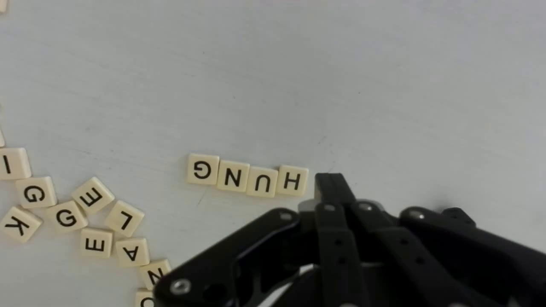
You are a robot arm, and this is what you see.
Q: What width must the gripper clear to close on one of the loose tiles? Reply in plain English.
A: roughly 2.0 cm
